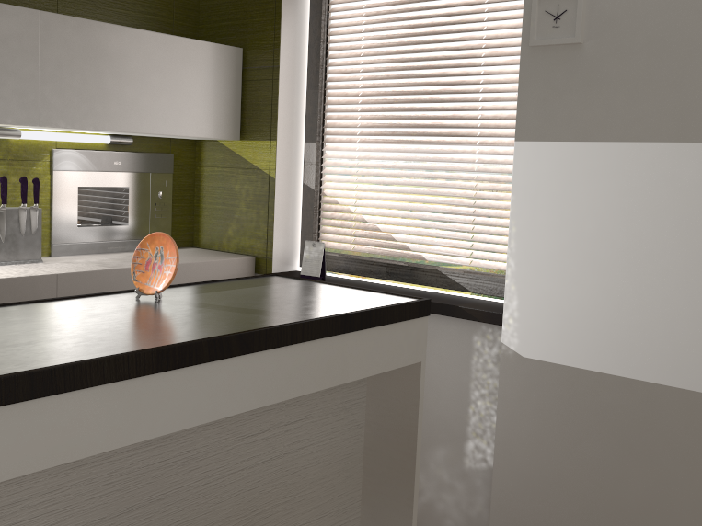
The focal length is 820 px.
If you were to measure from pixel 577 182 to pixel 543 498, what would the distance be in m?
1.11

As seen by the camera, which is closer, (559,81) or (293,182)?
(559,81)

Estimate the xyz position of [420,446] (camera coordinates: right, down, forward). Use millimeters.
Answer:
(216, 578, 2596)

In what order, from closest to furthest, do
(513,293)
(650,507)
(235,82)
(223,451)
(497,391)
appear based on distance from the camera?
(223,451), (650,507), (513,293), (497,391), (235,82)

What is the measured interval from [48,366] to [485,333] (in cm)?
195

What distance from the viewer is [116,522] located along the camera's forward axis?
193 cm

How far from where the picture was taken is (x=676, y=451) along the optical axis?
8.63ft

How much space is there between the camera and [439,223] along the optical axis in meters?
3.47

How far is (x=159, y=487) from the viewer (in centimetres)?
203

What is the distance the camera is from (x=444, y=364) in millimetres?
3265

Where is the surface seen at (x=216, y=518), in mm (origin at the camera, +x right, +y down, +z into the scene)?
(-363, 689, 2200)

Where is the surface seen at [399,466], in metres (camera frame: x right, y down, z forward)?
(0.15, 0.65, 2.63)

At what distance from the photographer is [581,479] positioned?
2.83 m

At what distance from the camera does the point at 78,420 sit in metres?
1.57

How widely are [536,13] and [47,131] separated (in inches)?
80.6

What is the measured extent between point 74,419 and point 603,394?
1.83m

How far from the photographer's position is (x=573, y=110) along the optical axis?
2.75 meters

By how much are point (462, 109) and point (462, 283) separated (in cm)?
71

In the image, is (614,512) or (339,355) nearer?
(339,355)

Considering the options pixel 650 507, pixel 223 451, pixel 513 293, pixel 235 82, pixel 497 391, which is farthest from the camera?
pixel 235 82

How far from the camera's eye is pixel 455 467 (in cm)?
327

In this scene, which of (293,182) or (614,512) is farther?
(293,182)

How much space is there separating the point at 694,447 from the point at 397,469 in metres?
0.92
